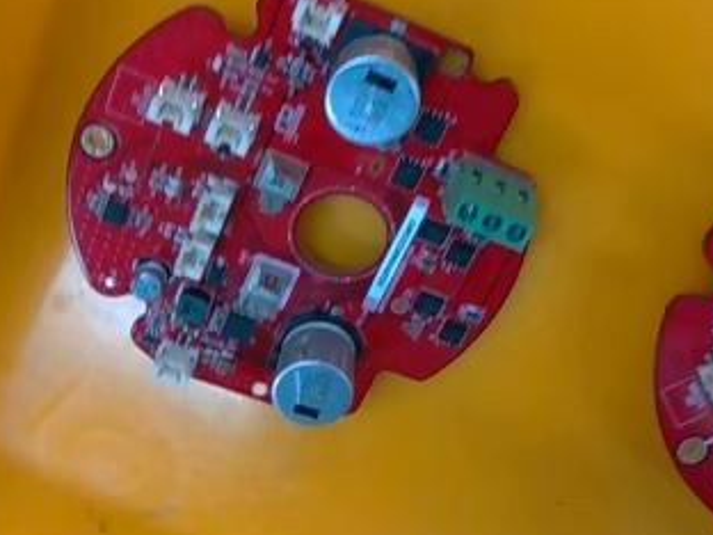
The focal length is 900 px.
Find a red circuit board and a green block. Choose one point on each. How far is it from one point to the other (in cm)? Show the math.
Red circuit board: pixel (126, 190), depth ≈ 17.5 cm
Green block: pixel (476, 195), depth ≈ 16.8 cm
Difference in the image plane ≈ 6.8 cm
Depth difference = 17.5 - 16.8 = 0.7 cm
Total distance = sqrt(difference in the image plane^2 + depth difference^2) = sqrt(6.8^2 + 0.7^2) = 6.8 cm
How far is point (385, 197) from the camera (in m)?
0.18
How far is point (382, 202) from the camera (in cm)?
18.0
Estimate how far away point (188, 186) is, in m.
0.17
